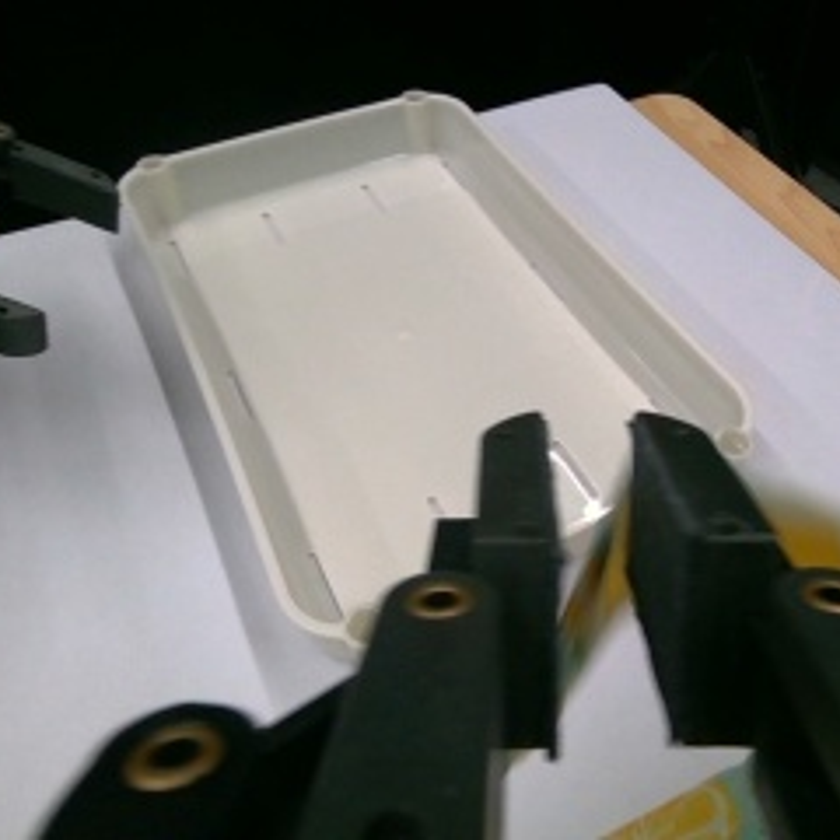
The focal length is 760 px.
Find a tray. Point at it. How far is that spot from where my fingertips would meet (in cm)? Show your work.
Where the fingertips would meet: pixel (583, 464), depth ≈ 11.2 cm
Tray: pixel (379, 299), depth ≈ 41.4 cm
Forward = object depth - fingertip depth = 41.4 - 11.2 = 30.2 cm
Right of the fingertips ≈ -8.7 cm
Down from the fingertips ≈ -7.2 cm
Distance = √(forward² + right² + down²) = √(30.2² + (-8.7)² + (-7.2)²) = 32.2 cm
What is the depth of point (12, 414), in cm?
35.8
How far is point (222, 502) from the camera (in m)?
0.334
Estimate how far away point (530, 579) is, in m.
0.074
